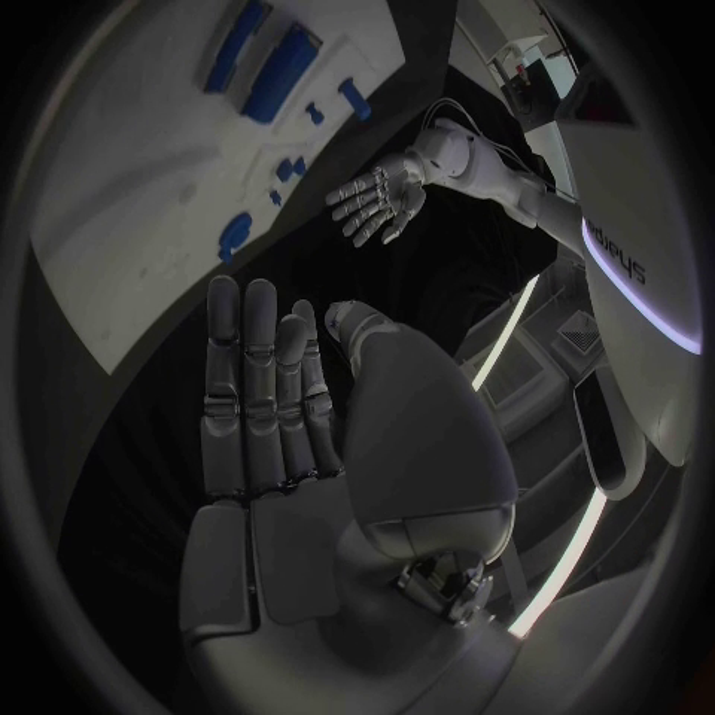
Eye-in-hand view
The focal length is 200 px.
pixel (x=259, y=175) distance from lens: 19.2 centimeters.
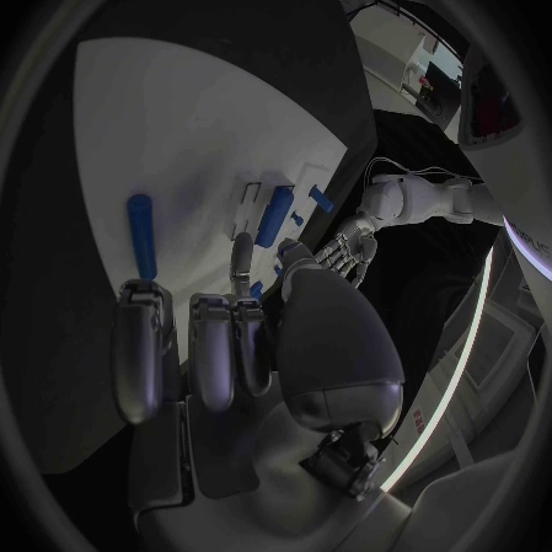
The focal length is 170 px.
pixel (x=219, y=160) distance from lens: 10.6 centimeters.
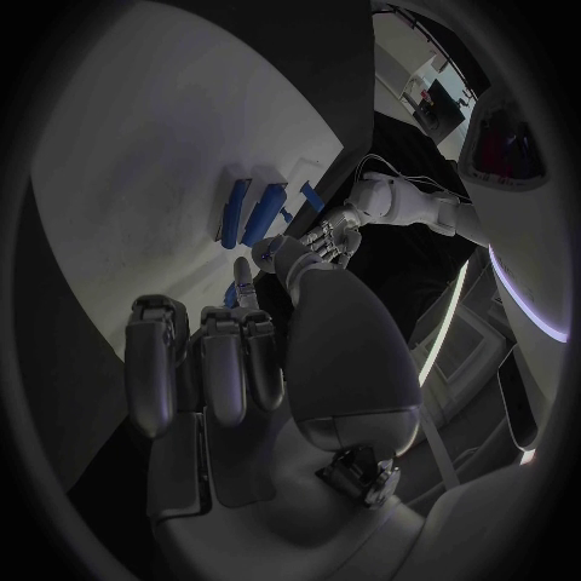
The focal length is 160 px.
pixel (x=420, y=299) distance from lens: 102.4 centimeters.
